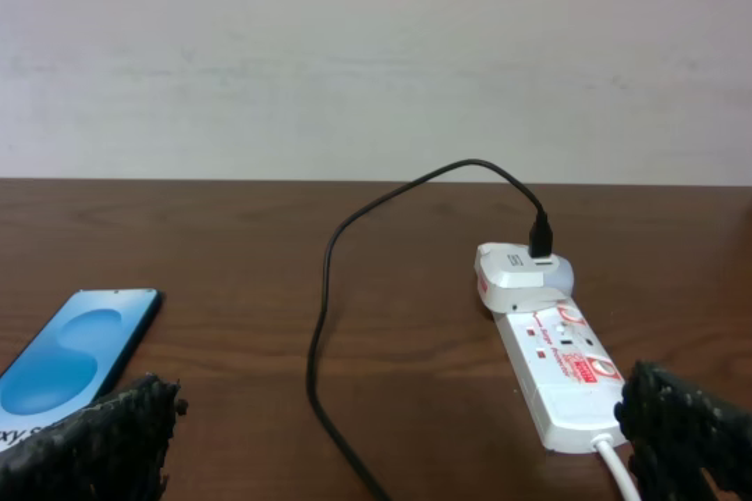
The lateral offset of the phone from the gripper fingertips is 9 inches to the left.
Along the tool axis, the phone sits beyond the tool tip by 7 inches.
